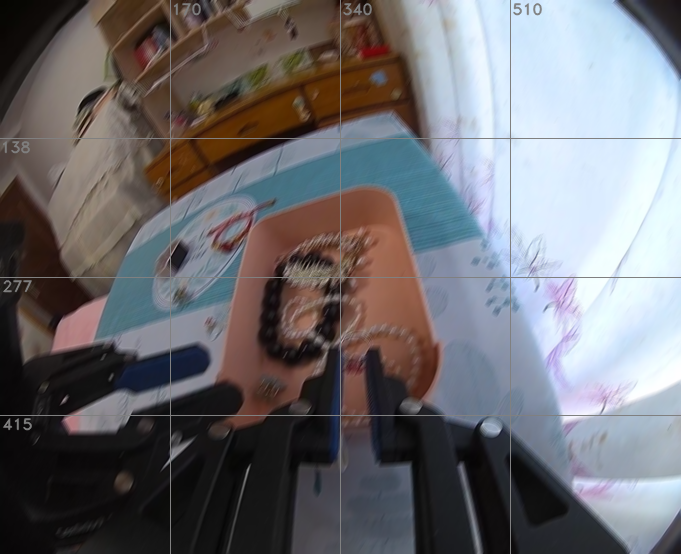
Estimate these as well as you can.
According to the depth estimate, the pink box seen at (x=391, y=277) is 20.2 cm from the camera.
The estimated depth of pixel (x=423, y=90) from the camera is 46.8 cm.
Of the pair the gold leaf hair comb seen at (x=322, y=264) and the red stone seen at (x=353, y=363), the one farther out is the gold leaf hair comb.
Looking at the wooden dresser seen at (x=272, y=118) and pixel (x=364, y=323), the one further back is the wooden dresser seen at (x=272, y=118).
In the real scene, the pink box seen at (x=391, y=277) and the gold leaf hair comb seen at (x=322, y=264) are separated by 5.6 cm, point to point.
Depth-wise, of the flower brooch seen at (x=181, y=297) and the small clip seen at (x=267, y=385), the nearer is the small clip.
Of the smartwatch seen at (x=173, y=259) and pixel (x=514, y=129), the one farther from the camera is the smartwatch seen at (x=173, y=259).
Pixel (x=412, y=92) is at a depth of 68.3 cm.
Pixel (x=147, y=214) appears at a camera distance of 97.7 cm.
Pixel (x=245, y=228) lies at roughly 30.8 cm from the camera.
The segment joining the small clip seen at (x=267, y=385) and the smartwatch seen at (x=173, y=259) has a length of 26.1 cm.
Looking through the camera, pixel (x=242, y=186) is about 38.8 cm away.
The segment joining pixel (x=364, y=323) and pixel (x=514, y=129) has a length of 25.3 cm.
